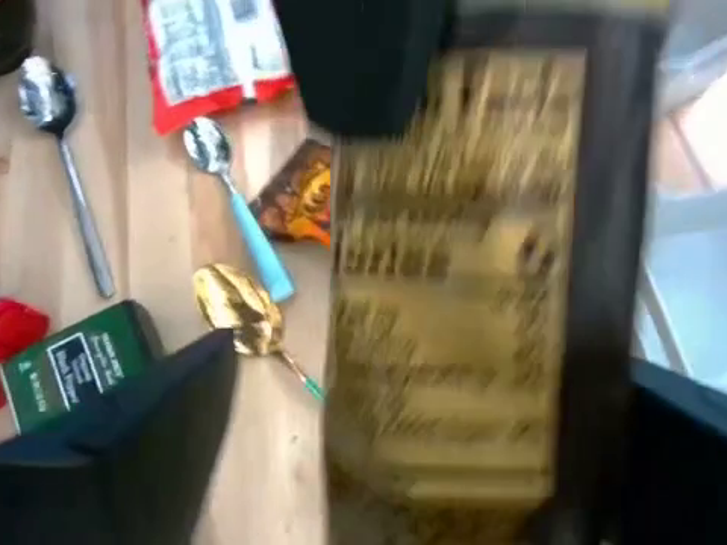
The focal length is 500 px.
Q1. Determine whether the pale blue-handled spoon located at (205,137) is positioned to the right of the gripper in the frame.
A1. No

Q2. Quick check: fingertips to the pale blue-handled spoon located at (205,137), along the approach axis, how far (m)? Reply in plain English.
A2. In the pointing direction, the distance still to close between the jaws and the pale blue-handled spoon located at (205,137) is 0.265 m.

